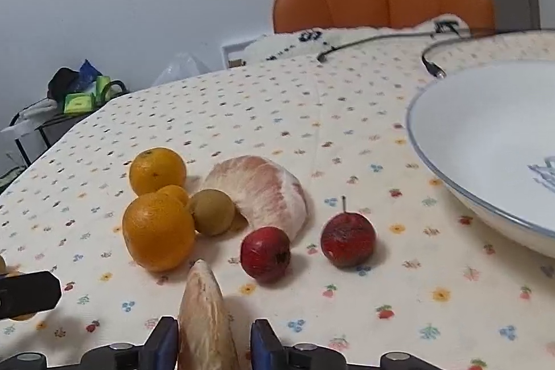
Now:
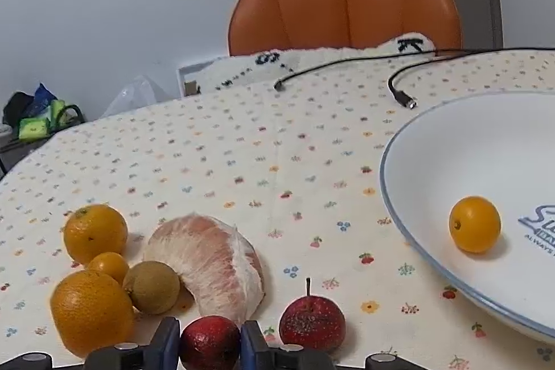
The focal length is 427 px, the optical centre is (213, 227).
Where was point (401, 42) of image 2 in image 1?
[438, 24]
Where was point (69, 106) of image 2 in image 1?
[114, 82]
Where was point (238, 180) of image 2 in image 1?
[284, 133]
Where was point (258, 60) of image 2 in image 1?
[301, 37]
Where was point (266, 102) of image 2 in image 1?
[309, 72]
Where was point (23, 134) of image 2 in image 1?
[68, 109]
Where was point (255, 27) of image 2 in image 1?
[298, 6]
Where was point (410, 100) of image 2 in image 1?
[440, 71]
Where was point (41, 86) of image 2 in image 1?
[87, 62]
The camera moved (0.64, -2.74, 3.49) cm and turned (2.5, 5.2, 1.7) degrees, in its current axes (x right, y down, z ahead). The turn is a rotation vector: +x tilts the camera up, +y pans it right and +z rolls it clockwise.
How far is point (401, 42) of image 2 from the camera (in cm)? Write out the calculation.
Match in image 1: (438, 24)
Lens distortion: too large to triangulate
Depth by eye ≈ 64.0 cm
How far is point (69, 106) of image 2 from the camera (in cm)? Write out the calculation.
Match in image 1: (114, 82)
Lens distortion: too large to triangulate
Depth by eye ≈ 179.0 cm
